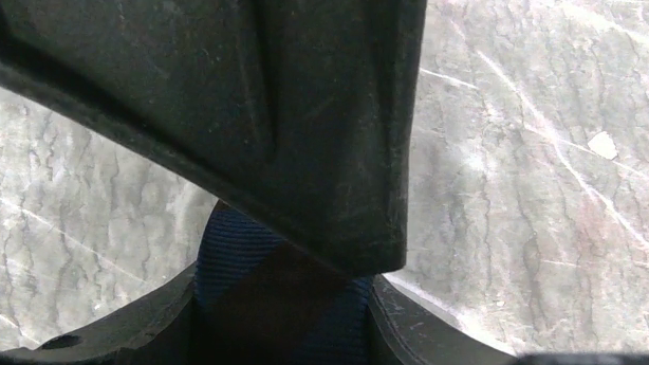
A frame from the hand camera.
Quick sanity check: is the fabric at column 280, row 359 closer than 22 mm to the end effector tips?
no

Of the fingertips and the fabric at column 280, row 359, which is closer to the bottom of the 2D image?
the fabric at column 280, row 359

